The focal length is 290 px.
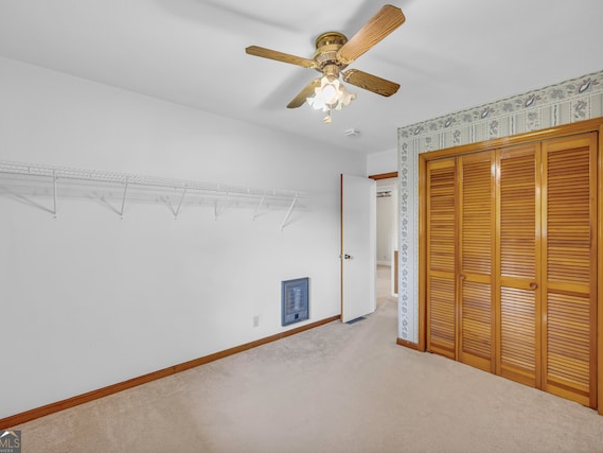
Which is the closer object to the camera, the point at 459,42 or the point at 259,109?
the point at 459,42

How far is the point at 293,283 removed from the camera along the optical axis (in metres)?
3.44

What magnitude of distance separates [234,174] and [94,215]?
1.28 meters

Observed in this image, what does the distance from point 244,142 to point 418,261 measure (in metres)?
2.23

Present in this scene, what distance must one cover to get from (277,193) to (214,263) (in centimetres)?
106

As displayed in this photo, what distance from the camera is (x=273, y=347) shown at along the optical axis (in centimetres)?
311

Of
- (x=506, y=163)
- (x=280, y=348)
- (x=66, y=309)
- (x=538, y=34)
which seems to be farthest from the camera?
(x=280, y=348)

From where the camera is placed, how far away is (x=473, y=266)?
109 inches

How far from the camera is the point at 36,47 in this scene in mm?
1725

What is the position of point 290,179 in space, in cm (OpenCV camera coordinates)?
(-14, -56, 346)

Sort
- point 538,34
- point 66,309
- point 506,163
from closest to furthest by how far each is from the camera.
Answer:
point 538,34 → point 66,309 → point 506,163

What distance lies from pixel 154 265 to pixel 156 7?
1.83 m

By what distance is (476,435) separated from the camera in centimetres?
188

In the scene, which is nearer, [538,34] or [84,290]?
[538,34]

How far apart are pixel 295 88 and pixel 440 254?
6.97 feet

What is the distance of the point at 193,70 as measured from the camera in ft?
6.60

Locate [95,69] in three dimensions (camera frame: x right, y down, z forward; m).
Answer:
(-1.46, -1.11, 1.98)

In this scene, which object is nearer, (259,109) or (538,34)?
(538,34)

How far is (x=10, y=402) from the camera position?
5.99ft

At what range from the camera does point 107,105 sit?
7.25ft

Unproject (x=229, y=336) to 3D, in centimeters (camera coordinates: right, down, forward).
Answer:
(-74, 112, 289)

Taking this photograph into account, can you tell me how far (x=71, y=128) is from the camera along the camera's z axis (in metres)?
2.06

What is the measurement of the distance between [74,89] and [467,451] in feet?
11.7
